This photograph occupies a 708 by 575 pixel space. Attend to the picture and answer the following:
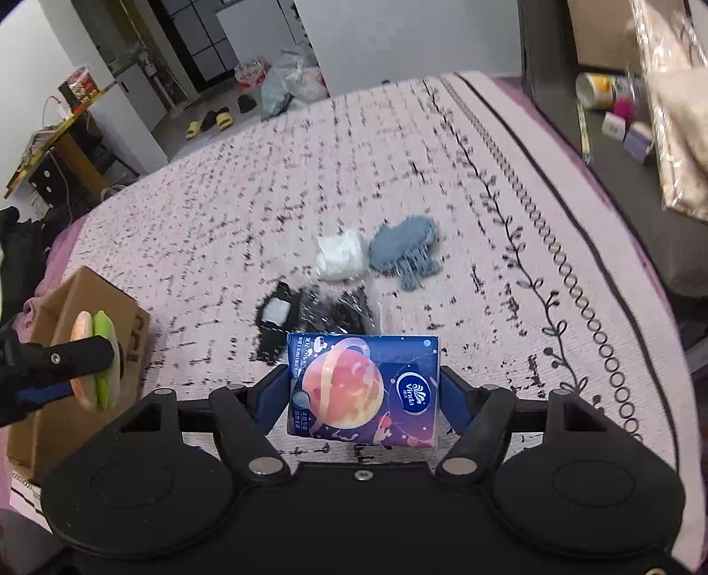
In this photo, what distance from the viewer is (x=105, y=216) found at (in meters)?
0.555

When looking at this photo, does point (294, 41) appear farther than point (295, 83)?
Yes

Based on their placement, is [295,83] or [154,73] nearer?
[295,83]

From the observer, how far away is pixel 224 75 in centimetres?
249.2

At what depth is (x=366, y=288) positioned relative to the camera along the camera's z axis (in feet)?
0.877

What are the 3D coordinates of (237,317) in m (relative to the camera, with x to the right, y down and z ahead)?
(-0.114, 0.024, 0.284)

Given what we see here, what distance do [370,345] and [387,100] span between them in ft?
1.445

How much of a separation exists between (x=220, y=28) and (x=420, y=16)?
226.5cm

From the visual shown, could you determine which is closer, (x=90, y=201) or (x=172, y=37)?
(x=90, y=201)

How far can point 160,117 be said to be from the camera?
226.4 cm

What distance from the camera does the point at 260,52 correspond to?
198.1cm

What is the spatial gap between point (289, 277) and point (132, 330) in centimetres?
16.5

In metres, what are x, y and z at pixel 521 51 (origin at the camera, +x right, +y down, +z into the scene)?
(0.707, -1.080, 1.062)

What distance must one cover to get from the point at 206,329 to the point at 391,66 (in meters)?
1.381

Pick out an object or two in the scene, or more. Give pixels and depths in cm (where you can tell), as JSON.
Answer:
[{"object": "white wad", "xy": [340, 257], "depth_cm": 25.8}, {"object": "black pouch", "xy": [276, 314], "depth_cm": 25.4}, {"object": "blue tissue pack", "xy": [363, 389], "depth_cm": 12.1}, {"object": "clear bag", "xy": [349, 310]}]

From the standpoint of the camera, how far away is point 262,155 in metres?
0.440

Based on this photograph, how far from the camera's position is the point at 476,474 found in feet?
0.174

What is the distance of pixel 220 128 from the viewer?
1.693 meters
